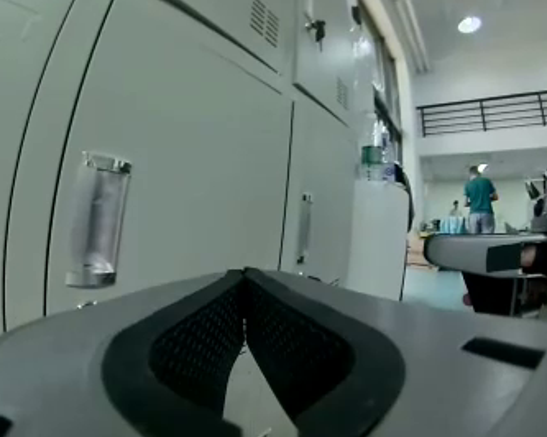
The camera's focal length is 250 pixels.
How far into the scene is the point at (329,45), counting from the camera?
Options: 0.46 m | 0.99 m | 2.11 m | 0.22 m
-> 0.46 m
Which is closer to the camera if you compare the point at (71,240) and the point at (304,50)?
Options: the point at (304,50) | the point at (71,240)
-> the point at (71,240)
camera-to-point at (296,206) minus camera-to-point at (89,155)?
Options: 0.24 m | 0.10 m | 0.15 m | 0.38 m
-> 0.24 m
How far off is the point at (296,206) from the point at (329,45)?
Options: 0.22 m | 0.38 m | 0.08 m | 0.13 m
-> 0.38 m
Which is further off, the point at (455,86) or the point at (78,234)?
Options: the point at (455,86) | the point at (78,234)
-> the point at (455,86)
In the actual world, the point at (304,50) is how far from the point at (89,155)?
Options: 1.75 m | 0.83 m | 0.40 m | 0.19 m
-> 0.40 m
